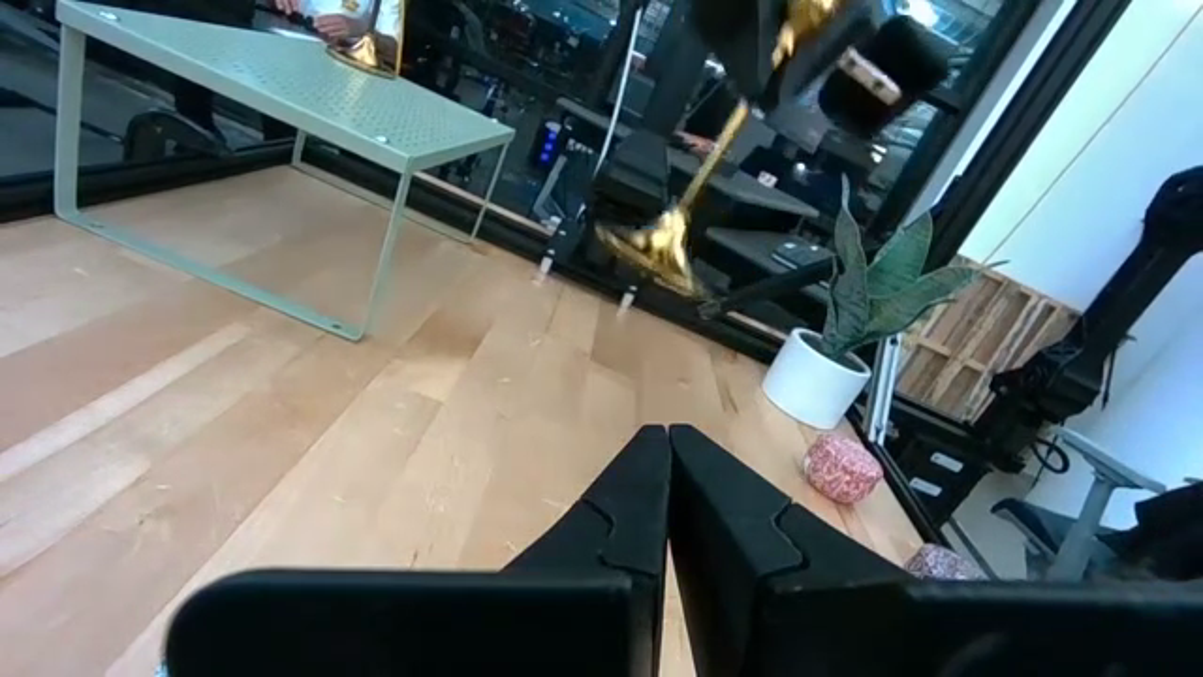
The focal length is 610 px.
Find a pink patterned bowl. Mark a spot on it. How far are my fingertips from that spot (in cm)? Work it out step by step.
Where the fingertips would meet: pixel (663, 451), depth ≈ 11.0 cm
Pink patterned bowl: pixel (841, 469), depth ≈ 51.8 cm
Ahead = object depth − fingertip depth = 51.8 − 11.0 = 40.8 cm
Right of the fingertips ≈ 19.0 cm
Down from the fingertips ≈ 8.7 cm
Total distance = √(ahead² + right² + down²) = √(40.8² + 19.0² + 8.7²) = 45.8 cm
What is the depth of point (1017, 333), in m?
1.837
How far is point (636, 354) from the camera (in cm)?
62.1
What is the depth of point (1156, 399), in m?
1.747
